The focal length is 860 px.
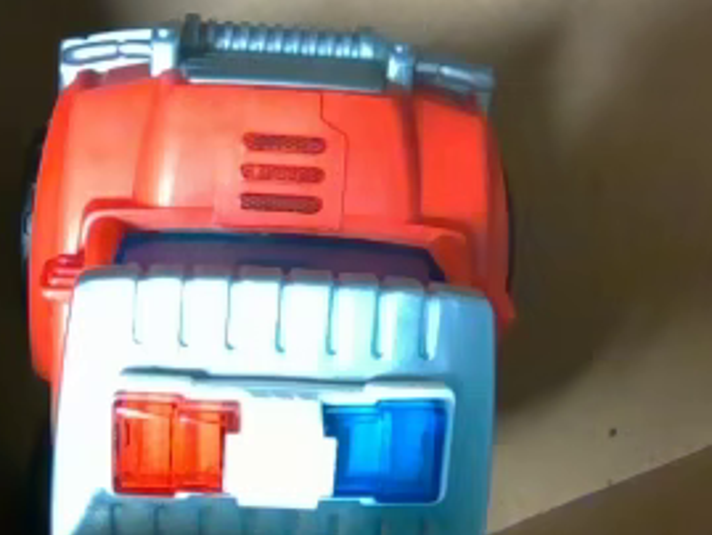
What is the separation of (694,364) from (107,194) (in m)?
0.158

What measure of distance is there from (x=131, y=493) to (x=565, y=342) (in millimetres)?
137

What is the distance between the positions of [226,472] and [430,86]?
0.044 m

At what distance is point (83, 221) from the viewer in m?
0.079

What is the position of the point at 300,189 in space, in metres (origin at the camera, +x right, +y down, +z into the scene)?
(-0.006, -0.007, 0.082)

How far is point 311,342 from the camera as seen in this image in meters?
0.073

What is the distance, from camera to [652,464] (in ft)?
0.665

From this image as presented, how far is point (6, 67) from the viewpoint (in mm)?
149

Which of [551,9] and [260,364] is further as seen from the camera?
[551,9]

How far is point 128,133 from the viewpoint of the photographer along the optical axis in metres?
0.082

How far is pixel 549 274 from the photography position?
18.7 centimetres

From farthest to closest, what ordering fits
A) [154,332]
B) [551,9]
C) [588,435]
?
[588,435]
[551,9]
[154,332]

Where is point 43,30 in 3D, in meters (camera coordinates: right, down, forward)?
(-0.056, -0.042, 0.150)

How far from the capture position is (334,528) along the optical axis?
0.073 metres

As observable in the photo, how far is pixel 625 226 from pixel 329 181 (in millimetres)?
121

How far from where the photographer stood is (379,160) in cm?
8.3

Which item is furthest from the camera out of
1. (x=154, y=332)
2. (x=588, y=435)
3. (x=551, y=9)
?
(x=588, y=435)

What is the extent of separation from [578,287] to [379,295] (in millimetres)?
124

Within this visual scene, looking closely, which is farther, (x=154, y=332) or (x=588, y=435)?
(x=588, y=435)

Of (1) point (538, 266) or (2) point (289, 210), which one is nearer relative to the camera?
(2) point (289, 210)

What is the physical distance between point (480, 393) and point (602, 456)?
0.137 m

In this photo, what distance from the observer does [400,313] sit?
74 millimetres

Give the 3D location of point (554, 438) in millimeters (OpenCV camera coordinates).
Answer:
(43, 38, 196)
